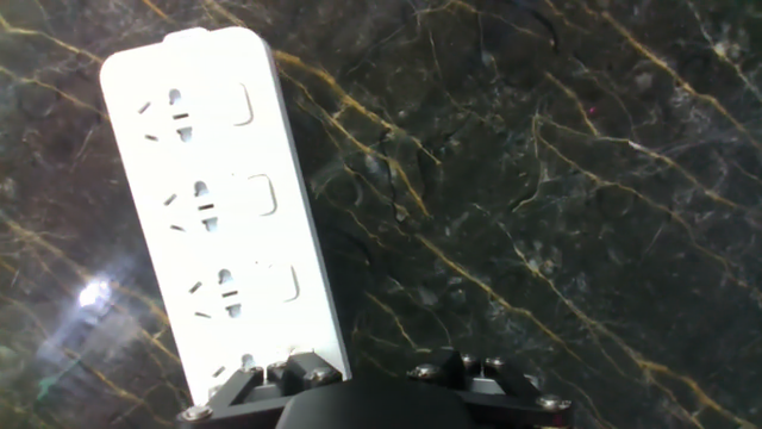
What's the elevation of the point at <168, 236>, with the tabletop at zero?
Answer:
~1.2 inches
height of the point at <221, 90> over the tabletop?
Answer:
~1.2 inches
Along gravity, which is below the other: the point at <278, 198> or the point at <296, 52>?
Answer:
The point at <296, 52>
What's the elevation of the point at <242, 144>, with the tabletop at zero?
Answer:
~1.1 inches
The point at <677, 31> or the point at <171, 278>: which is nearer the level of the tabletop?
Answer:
The point at <677, 31>
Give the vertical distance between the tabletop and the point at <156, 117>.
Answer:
~1.2 inches
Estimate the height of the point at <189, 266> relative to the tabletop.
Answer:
~1.2 inches
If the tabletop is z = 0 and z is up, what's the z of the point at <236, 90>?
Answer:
~1.2 inches
